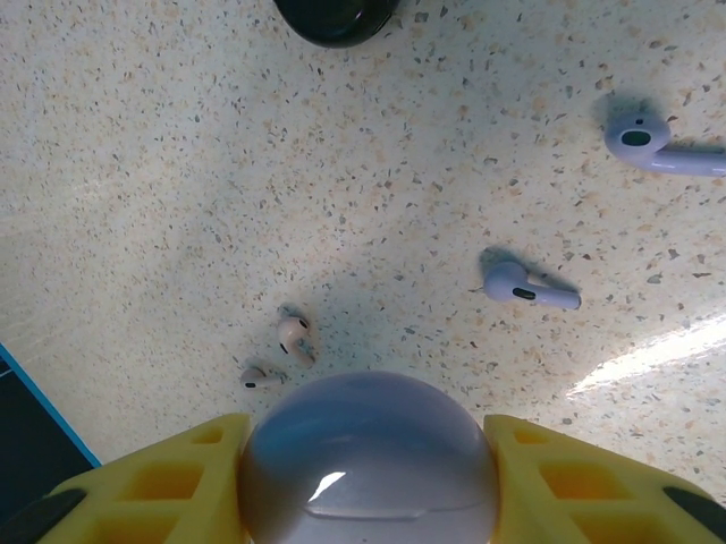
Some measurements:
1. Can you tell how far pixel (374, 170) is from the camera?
17.7 cm
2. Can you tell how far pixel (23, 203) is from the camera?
34.8 cm
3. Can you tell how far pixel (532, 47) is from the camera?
13.2 cm
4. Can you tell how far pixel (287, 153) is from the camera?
19.5 cm
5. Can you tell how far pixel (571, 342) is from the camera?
16.5 cm
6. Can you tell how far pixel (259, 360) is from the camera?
27.4 cm
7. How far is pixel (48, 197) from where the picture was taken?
32.4 cm
